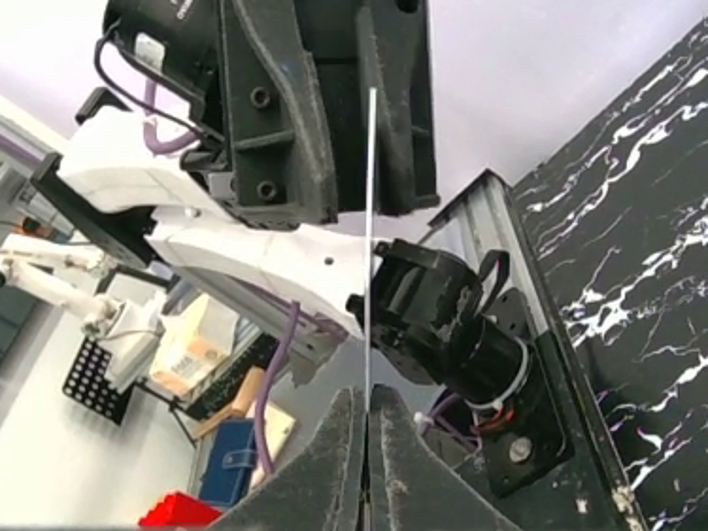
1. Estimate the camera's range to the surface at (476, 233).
78.0 centimeters
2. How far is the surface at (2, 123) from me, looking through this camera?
75.5 centimeters
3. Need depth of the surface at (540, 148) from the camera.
80.7 centimeters
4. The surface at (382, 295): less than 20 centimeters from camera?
nope
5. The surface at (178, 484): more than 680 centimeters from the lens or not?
nope
